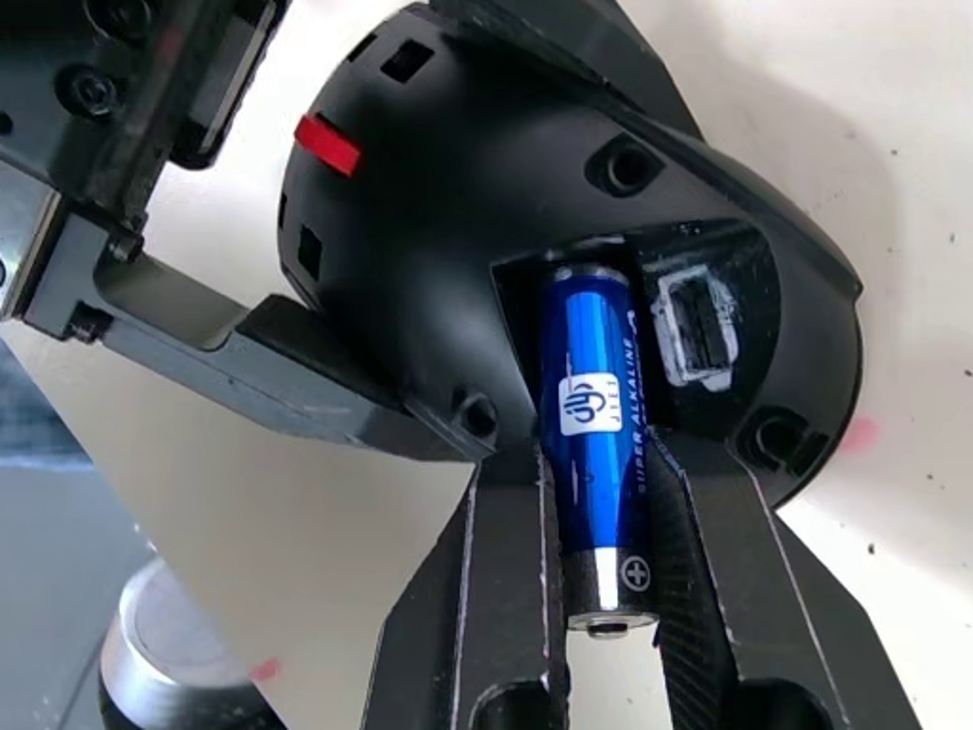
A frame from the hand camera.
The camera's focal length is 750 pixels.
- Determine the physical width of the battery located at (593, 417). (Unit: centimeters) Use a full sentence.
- The breadth of the battery located at (593, 417) is about 1.3 cm.
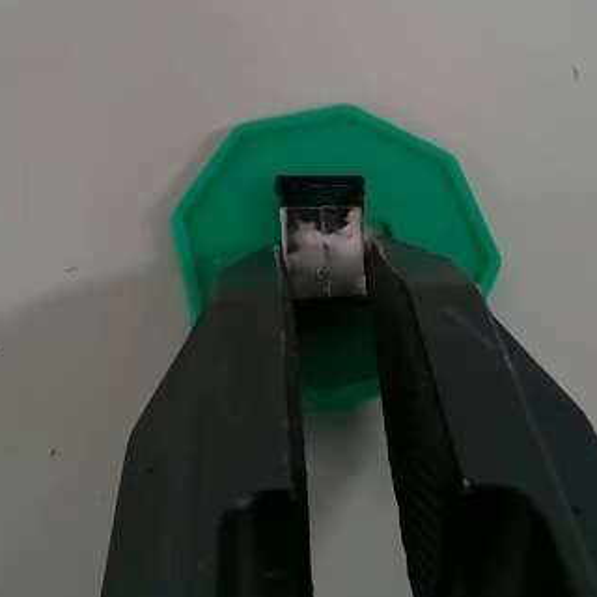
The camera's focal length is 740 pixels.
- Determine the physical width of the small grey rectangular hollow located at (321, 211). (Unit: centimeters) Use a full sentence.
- The breadth of the small grey rectangular hollow located at (321, 211) is about 1.2 cm.
